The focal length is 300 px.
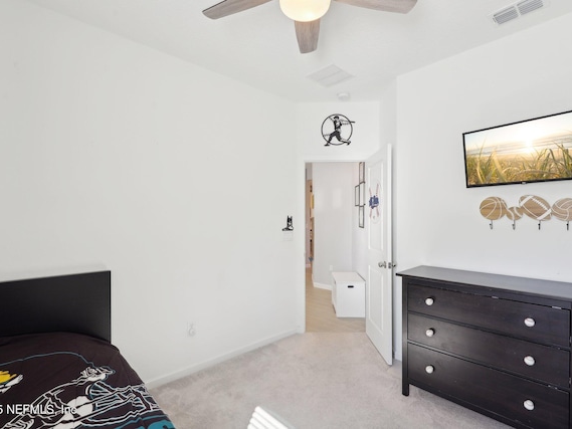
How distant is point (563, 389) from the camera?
1713mm

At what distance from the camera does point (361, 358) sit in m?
3.04

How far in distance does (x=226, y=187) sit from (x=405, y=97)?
6.46ft

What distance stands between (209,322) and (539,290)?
256 centimetres

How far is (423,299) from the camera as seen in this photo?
2309 mm

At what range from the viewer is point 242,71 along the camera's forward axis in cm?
295

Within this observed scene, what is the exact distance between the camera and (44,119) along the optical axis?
81.0 inches

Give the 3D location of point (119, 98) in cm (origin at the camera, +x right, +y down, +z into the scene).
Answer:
(-130, -90, 239)

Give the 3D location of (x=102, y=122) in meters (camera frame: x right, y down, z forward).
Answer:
(-1.39, -0.70, 2.30)

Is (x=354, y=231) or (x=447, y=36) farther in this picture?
(x=354, y=231)

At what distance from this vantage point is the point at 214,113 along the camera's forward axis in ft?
9.78

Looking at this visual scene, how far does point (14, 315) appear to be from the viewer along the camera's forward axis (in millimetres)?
1847

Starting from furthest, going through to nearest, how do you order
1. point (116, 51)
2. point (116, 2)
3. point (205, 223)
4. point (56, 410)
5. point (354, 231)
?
point (354, 231) > point (205, 223) > point (116, 51) > point (116, 2) > point (56, 410)

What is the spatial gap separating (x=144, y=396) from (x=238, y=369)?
5.24ft

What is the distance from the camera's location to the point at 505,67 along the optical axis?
2365 mm

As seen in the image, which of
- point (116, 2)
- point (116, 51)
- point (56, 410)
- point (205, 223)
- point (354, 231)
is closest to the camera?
point (56, 410)

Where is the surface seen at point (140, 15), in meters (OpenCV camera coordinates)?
(-1.01, -1.39, 2.13)

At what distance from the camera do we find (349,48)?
2.51 m

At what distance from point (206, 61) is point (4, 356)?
2.54 metres

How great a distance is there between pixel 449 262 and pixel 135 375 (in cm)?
249

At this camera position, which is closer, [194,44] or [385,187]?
[194,44]

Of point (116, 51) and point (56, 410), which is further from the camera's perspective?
point (116, 51)

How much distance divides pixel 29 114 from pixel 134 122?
0.65 m
